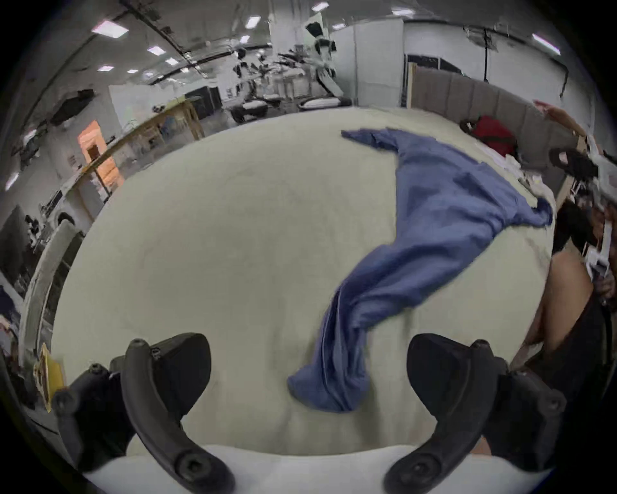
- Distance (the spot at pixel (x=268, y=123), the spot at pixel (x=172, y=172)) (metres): 0.464
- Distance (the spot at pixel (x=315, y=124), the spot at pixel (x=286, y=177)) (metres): 0.416
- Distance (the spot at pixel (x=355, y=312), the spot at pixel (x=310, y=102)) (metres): 2.626
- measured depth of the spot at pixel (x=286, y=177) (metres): 0.322
